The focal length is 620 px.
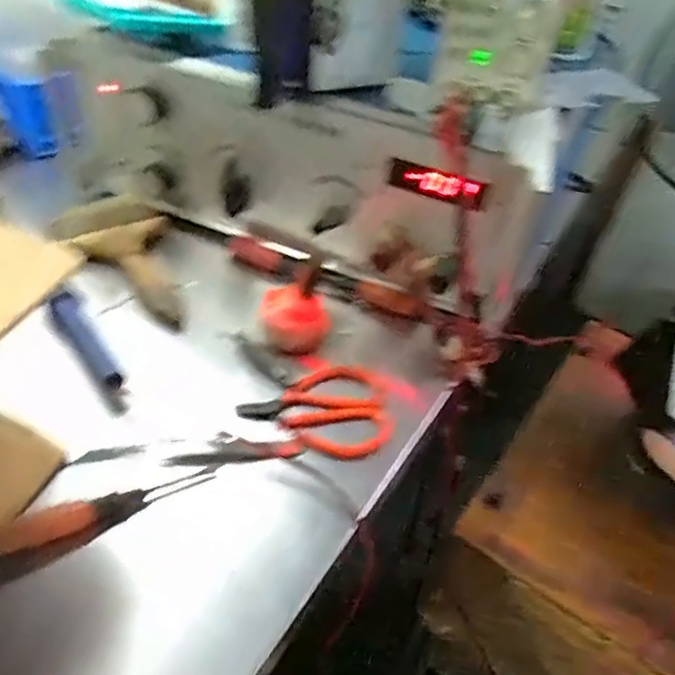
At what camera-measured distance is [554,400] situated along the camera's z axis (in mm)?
645

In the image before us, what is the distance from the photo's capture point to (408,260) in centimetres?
50.8

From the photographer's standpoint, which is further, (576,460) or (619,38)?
(619,38)

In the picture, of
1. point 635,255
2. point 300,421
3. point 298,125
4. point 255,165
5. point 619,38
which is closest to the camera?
point 300,421

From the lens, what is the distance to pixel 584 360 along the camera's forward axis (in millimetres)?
686

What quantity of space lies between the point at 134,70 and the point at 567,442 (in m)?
0.518

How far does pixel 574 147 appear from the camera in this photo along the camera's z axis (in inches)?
26.42

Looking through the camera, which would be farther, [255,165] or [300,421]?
[255,165]

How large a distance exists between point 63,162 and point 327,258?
296 millimetres

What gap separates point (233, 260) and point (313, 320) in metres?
0.159

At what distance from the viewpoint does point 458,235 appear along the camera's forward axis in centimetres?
48.8

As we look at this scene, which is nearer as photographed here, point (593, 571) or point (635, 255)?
point (593, 571)

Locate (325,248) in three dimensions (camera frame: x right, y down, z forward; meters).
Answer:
(-0.011, -0.081, 0.560)

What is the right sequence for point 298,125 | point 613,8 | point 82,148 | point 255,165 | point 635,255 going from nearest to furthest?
point 298,125 < point 255,165 < point 82,148 < point 613,8 < point 635,255

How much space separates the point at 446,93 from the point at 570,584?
39.9cm

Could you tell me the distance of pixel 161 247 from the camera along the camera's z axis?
2.026 feet

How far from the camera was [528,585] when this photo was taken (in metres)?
0.494

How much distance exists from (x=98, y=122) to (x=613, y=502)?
23.21 inches

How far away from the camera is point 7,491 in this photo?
15.48 inches

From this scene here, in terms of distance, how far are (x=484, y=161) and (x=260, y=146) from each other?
7.63 inches

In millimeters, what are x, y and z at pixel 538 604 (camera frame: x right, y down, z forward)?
(160, 213, 490)

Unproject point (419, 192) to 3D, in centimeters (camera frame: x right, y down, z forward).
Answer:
(6.5, -11.5, 48.7)

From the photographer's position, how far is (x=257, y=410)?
441 mm
